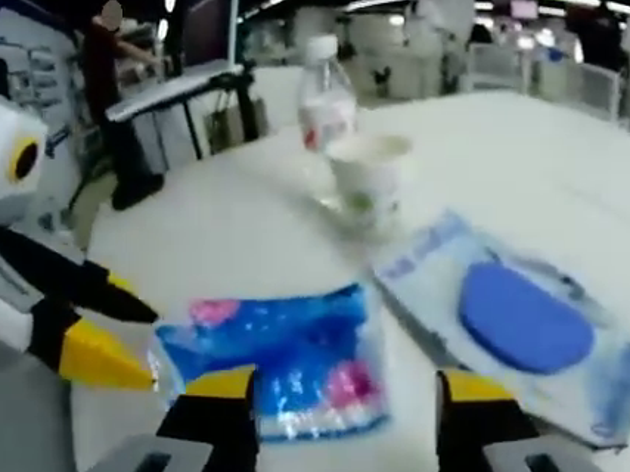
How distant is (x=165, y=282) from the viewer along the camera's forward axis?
10.61 inches

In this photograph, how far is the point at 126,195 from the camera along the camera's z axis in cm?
43.9

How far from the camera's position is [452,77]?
2.917 meters

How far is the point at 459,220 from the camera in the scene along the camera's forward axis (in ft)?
0.804

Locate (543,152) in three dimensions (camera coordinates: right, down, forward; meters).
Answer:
(0.373, -0.139, 0.401)

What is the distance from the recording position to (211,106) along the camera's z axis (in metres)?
1.637

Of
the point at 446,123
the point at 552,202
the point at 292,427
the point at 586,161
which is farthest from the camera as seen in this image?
the point at 446,123

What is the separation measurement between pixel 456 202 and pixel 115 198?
1.645ft

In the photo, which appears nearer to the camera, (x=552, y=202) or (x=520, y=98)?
(x=552, y=202)

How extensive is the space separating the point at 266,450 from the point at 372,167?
20.1 cm

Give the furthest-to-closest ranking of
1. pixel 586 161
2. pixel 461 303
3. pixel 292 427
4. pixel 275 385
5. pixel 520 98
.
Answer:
1. pixel 520 98
2. pixel 586 161
3. pixel 461 303
4. pixel 275 385
5. pixel 292 427

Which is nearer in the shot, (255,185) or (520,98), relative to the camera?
(255,185)

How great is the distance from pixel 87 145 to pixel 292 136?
3782 mm

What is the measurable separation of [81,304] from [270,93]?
6.335 ft

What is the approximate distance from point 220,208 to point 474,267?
0.953ft

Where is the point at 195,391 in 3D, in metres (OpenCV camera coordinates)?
(-0.040, 0.051, 0.089)

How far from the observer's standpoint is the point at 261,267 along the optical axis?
0.268 m

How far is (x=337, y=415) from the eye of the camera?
14.9 centimetres

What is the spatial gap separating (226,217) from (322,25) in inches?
199.95

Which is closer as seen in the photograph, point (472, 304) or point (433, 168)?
point (472, 304)

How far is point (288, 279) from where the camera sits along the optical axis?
0.252 meters

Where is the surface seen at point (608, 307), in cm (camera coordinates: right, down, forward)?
(22.9, 5.8, 16.0)

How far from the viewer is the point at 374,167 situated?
22.6 cm
